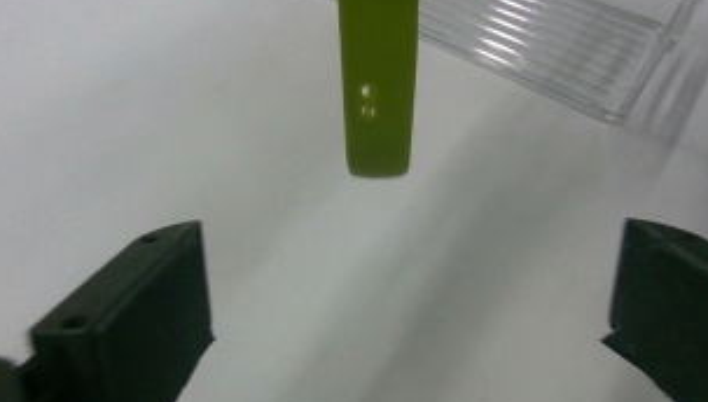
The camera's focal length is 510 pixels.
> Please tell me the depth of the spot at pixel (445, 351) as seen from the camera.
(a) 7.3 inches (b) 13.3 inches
(a) 7.3 inches
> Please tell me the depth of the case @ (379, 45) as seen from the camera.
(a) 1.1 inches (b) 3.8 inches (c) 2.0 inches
(b) 3.8 inches
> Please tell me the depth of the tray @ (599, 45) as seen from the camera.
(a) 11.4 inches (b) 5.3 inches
(a) 11.4 inches
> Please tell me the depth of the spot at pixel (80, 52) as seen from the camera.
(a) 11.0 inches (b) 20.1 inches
(a) 11.0 inches
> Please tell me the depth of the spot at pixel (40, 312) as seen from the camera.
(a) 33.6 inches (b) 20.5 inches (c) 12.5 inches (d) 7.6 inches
(d) 7.6 inches
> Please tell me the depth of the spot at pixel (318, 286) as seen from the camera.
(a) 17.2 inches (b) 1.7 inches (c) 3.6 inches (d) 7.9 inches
(d) 7.9 inches
